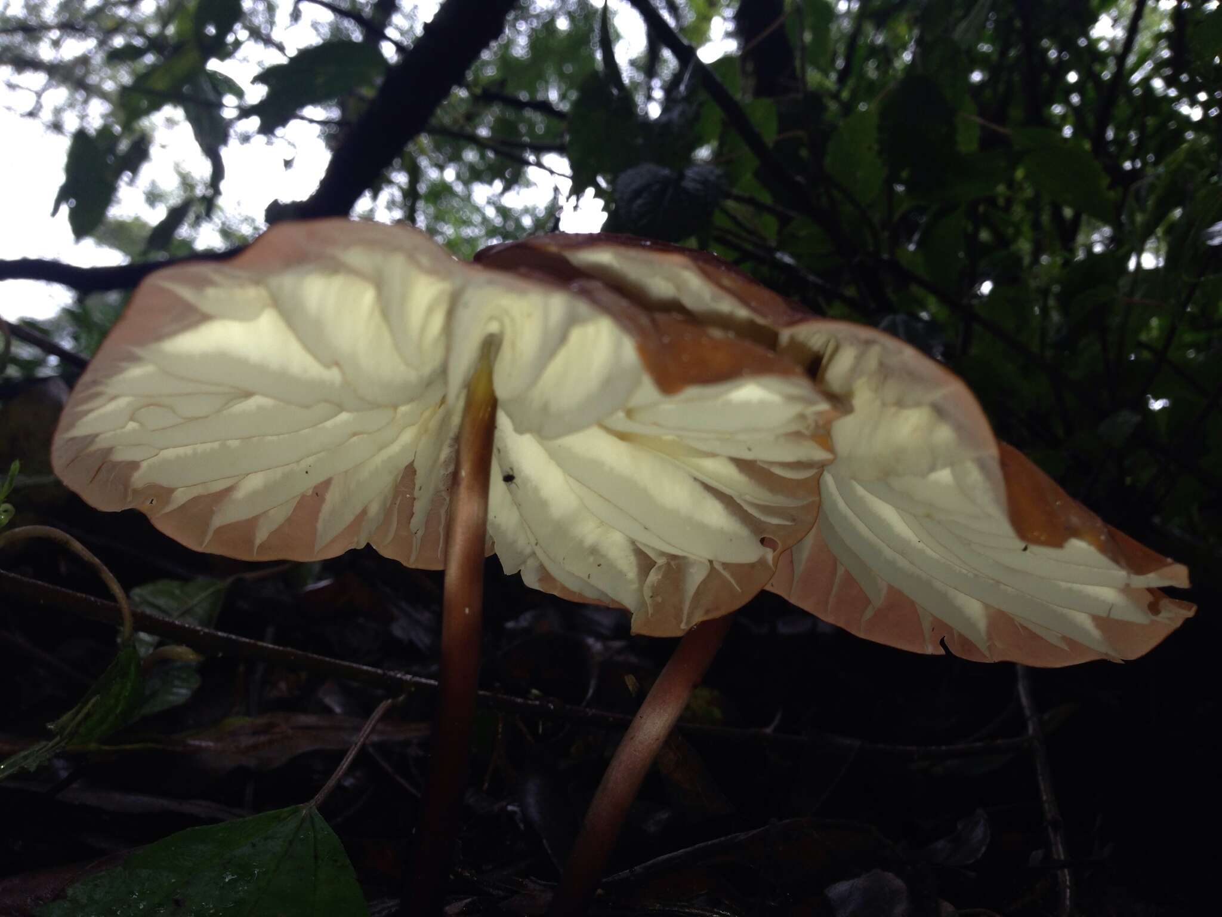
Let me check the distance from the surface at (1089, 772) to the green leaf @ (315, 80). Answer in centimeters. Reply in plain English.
Taking depth into account, the surface at (1089, 772) and the green leaf @ (315, 80) are 47.9 cm apart.
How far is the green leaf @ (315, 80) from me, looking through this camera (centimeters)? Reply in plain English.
The green leaf @ (315, 80) appears at a camera distance of 45.1 cm.
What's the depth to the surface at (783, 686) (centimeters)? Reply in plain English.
The surface at (783, 686) is at a depth of 41.8 cm.
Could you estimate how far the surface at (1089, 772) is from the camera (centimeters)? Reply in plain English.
The range from the camera to the surface at (1089, 772) is 38.3 cm.
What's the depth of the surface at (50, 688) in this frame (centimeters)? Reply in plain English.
In camera coordinates, the surface at (50, 688) has a depth of 36.0 cm.
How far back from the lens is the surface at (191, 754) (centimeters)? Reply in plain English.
From where the picture was taken, the surface at (191, 754) is about 32.9 cm away.
